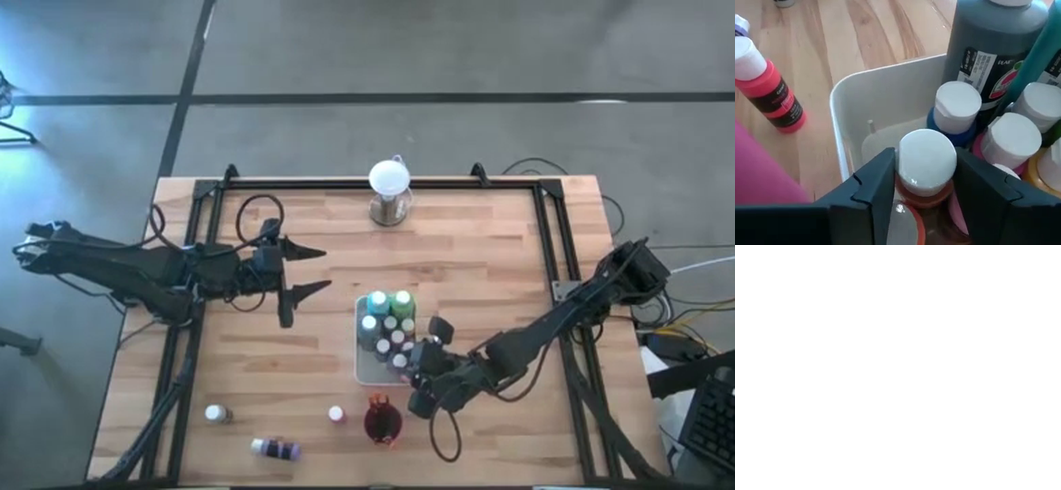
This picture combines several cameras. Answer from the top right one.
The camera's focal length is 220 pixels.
1. Give me the width of the orange-brown bottle at column 926, row 158, please. A rough figure will do.
1 inch
